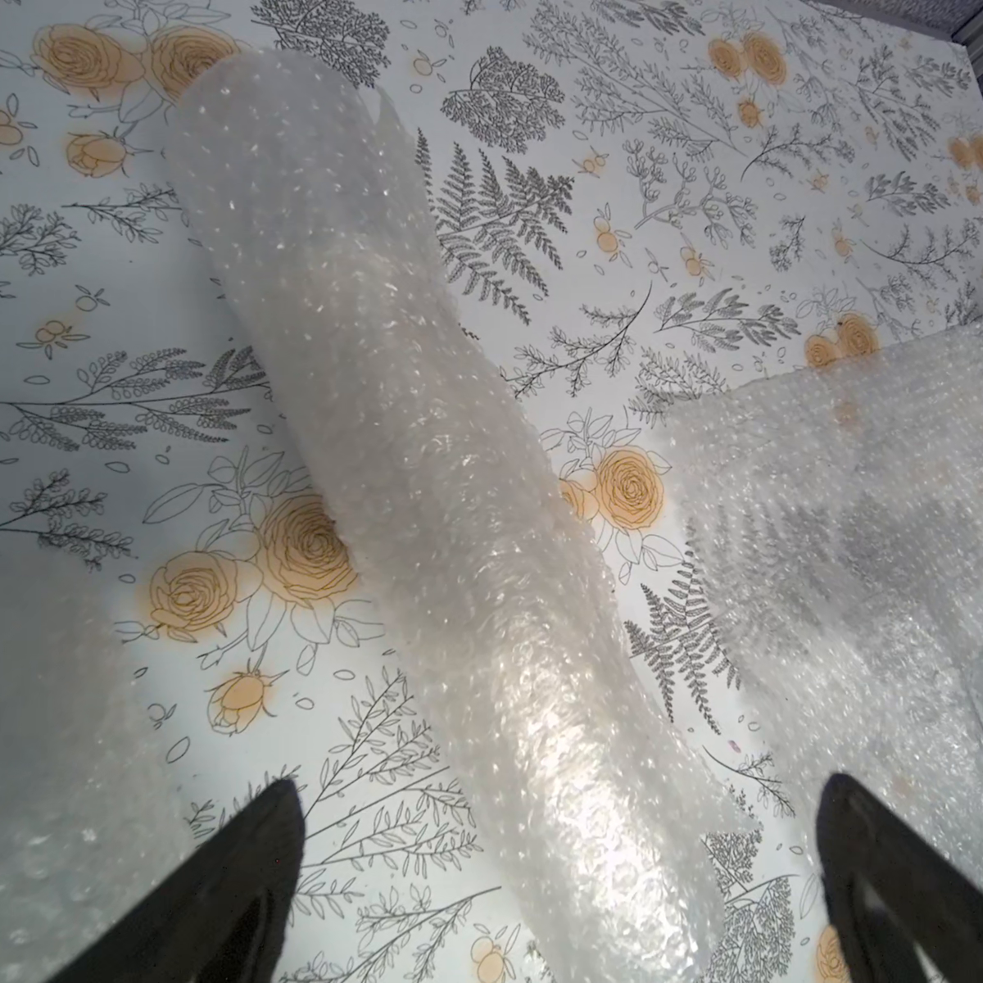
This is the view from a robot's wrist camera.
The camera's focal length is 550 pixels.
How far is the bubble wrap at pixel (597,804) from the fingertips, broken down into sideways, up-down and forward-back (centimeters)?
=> 1.4 right, 7.2 down, 5.0 forward
